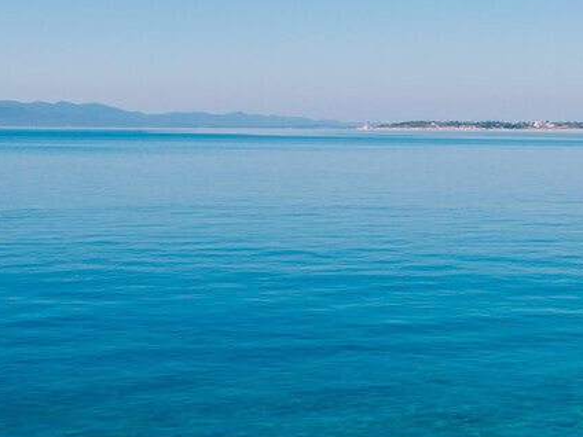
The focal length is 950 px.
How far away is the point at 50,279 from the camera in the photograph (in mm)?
39478

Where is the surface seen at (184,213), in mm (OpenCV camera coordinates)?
(-7478, -309, 66279)

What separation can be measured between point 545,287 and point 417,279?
5271mm

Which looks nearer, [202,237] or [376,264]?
[376,264]

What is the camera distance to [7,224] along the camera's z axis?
58081 millimetres

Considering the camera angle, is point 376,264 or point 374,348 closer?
point 374,348

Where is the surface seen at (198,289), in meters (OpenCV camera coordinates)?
(-3.78, 2.88, 38.34)

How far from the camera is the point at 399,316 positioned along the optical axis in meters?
34.7

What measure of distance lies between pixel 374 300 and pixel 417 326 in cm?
415

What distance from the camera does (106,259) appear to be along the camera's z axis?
45244 millimetres

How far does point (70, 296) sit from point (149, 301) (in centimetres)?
321

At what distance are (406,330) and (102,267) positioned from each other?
16.3 meters

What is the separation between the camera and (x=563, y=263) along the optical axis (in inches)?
1879

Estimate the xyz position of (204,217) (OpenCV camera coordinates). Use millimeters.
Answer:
(-5885, -16, 63644)

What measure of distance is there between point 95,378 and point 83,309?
8.78 m

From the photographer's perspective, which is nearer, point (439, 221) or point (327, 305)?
point (327, 305)

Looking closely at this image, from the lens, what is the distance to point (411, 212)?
70885 mm

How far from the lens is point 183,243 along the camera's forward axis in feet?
167

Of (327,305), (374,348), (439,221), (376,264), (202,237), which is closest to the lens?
(374,348)

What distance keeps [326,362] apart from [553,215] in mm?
46277

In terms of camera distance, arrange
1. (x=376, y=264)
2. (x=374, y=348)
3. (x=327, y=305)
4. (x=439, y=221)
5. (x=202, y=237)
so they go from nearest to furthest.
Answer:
(x=374, y=348), (x=327, y=305), (x=376, y=264), (x=202, y=237), (x=439, y=221)

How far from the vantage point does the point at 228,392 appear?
25.1m

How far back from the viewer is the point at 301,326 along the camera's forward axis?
3262cm
